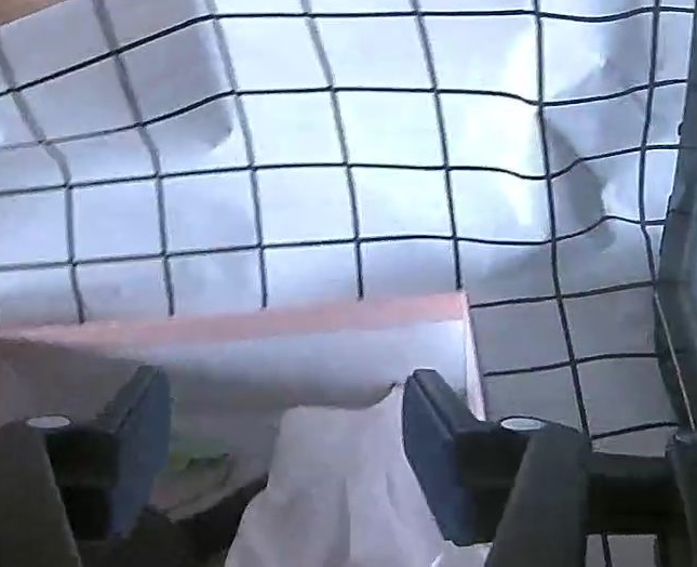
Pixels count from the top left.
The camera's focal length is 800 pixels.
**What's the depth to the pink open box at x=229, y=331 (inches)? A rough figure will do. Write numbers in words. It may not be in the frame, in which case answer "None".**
Twelve inches.

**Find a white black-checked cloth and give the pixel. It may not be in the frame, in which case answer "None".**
x=272, y=135

